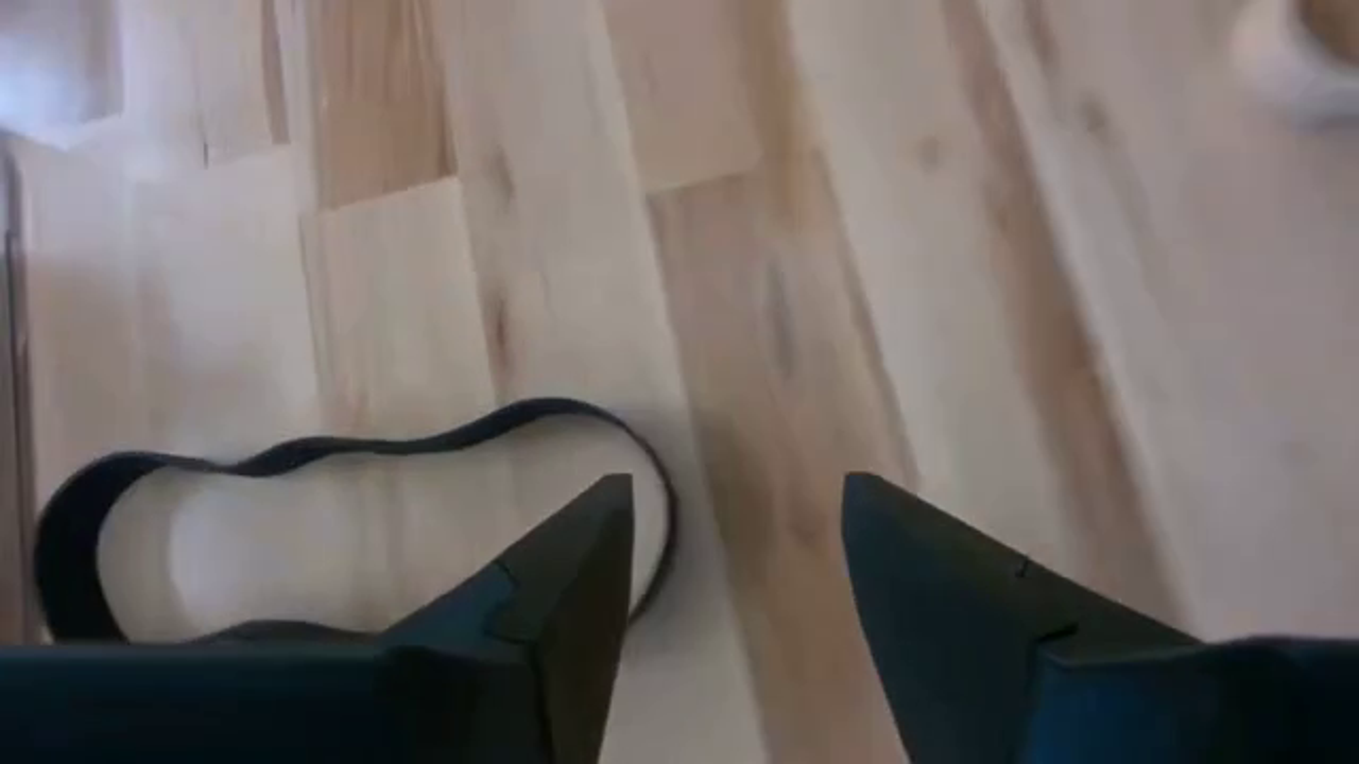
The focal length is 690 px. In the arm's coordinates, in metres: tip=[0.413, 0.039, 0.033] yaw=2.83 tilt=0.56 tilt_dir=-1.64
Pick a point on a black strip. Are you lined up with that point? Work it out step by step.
Black strip: at (81, 501)
Where the gripper would land: (760, 510)
Offset right in the picture ≈ -0.162 m
Offset up in the picture ≈ 0.003 m
Picture right, in the arm's axes = (cos(yaw), sin(yaw)) = (cos(2.83), sin(2.83)) = (-0.952, 0.307)
Picture up, in the arm's axes = (-sin(yaw), cos(yaw)) = (-0.307, -0.952)
Move = offset right * picture right + offset up * picture up = -0.162 * (-0.952, 0.307) + 0.003 * (-0.307, -0.952) = (0.153, -0.053) m
New position = tip + move = (0.413, 0.039) + (0.153, -0.053) = (0.566, -0.014) m
Distance to move = sqrt(0.153^2 + (-0.053)^2) = 0.162 m
Lined up (within 0.02 m)? 0.162 >= 0.02, so no
